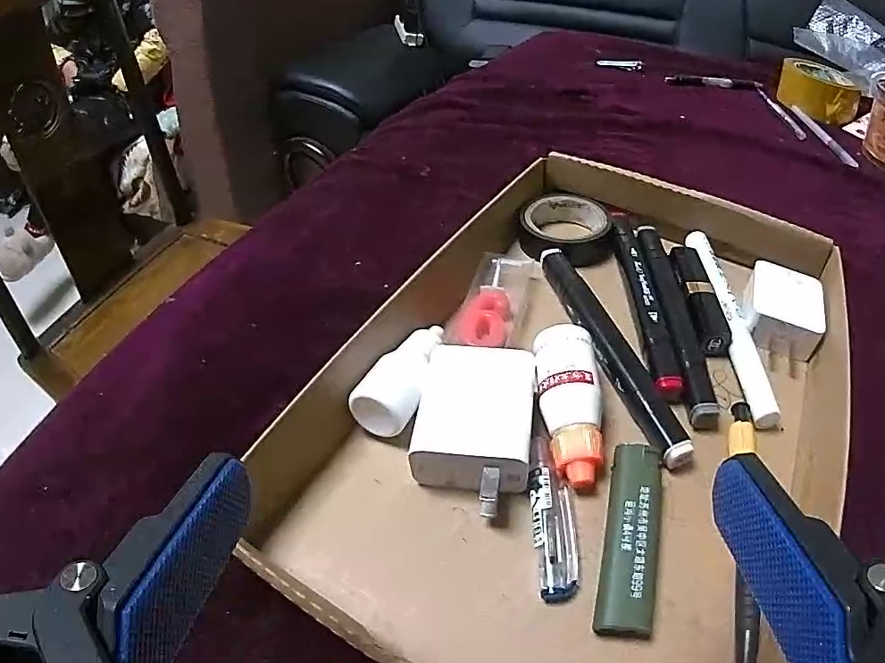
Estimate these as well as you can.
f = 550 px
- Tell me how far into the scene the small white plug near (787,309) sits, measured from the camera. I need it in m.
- Its depth is about 0.259 m.
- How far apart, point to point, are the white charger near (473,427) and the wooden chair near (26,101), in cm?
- Best guess: 81.0 cm.
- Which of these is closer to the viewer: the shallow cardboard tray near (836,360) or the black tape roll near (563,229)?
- The shallow cardboard tray.
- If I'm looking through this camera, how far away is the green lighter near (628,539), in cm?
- Roughly 18.2 cm.
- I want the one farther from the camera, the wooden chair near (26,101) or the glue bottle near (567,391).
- The wooden chair, by depth.
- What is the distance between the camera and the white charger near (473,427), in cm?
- 20.6 cm from the camera.
